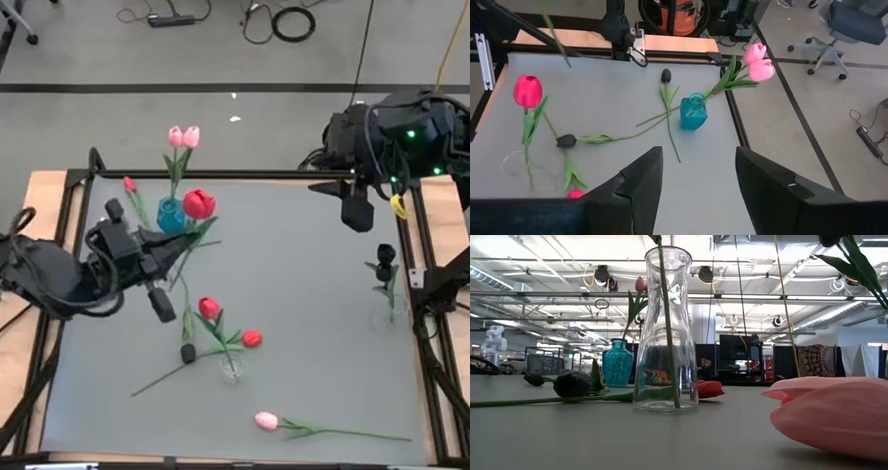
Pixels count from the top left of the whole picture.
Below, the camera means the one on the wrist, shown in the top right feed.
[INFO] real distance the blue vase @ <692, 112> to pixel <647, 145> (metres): 0.156
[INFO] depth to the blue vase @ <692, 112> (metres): 0.563
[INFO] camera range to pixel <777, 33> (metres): 2.645
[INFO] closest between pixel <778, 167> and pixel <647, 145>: pixel <778, 167>
